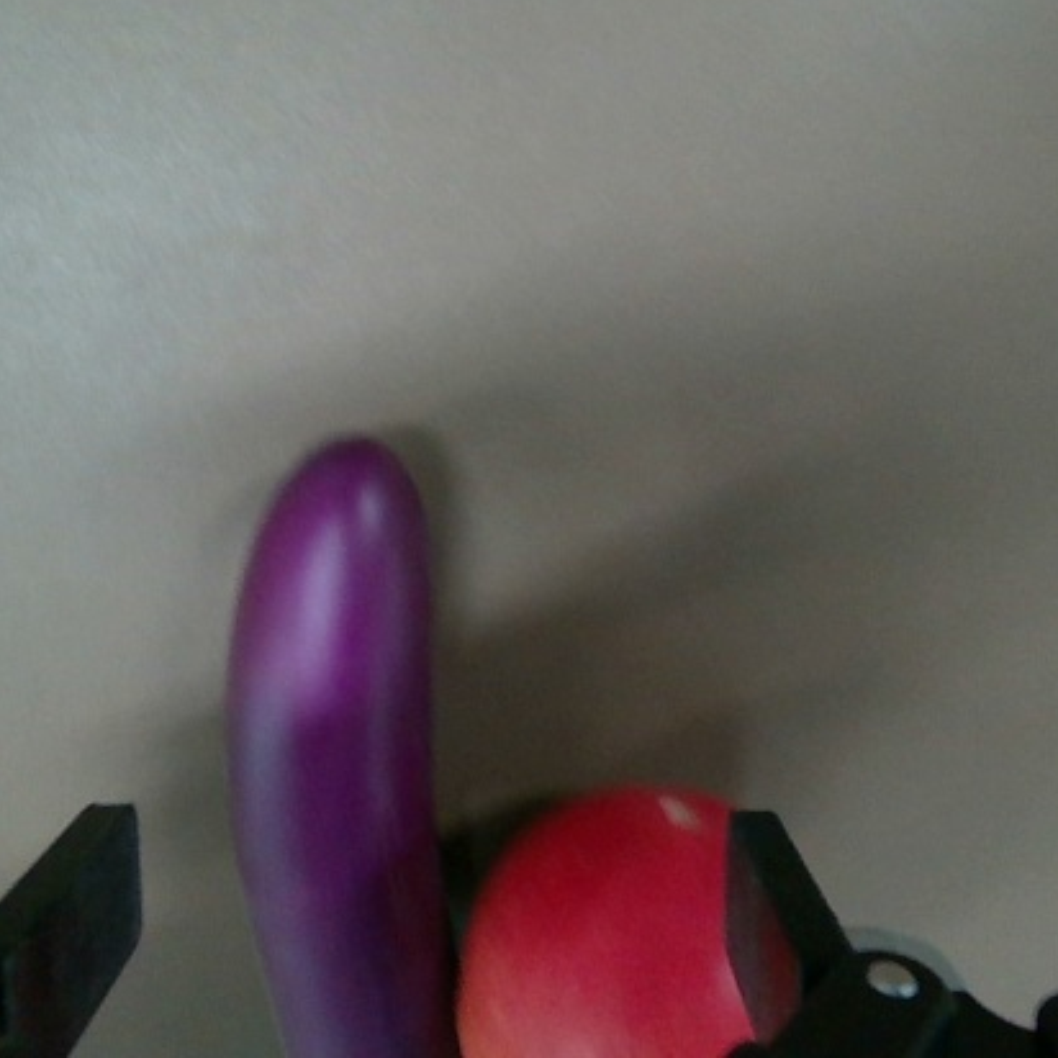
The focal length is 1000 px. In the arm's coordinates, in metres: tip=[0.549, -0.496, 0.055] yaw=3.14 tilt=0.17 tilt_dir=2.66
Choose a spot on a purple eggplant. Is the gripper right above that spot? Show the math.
Purple eggplant: at (327, 666)
Going straight down, the gripper lands at: (421, 744)
Error right in the image ≈ -0.017 m
Error up in the image ≈ 0.020 m
Image right, in the arm's axes = (cos(yaw), sin(yaw)) = (cos(3.14), sin(3.14)) = (-1.000, 0.002)
Image up, in the arm's axes = (-sin(yaw), cos(yaw)) = (-0.002, -1.000)
Move = error right × image right + error up × image up = -0.017 × (-1.000, 0.002) + 0.020 × (-0.002, -1.000) = (0.017, -0.020) m
New position = tip + move = (0.549, -0.496) + (0.017, -0.020) = (0.566, -0.516) m
Length of the move = √(0.017² + (-0.020)²) = 0.026 m
Lined up (within 0.02 m)? 0.026 ≥ 0.02, so no
